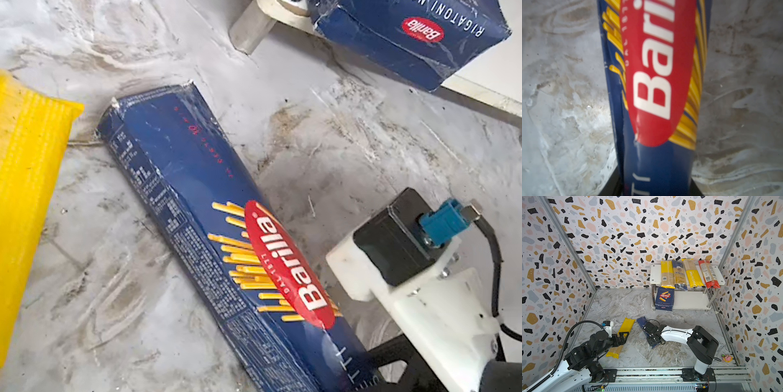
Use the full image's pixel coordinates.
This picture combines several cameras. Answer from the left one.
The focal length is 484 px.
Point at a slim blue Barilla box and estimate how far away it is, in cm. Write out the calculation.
Pixel: (210, 201)
Endpoints: (216, 320), (307, 263)
Size in pixels = √((307 - 216)² + (320 - 263)²) = 107 px
Physical size ≈ 6.4 cm
Distance from the camera = focal length × physical size / size in pixels = 484 × 6.4 / 107 = 28.9 cm
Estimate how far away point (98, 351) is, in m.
0.27
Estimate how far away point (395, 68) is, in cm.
38.7
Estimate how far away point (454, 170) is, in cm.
51.6
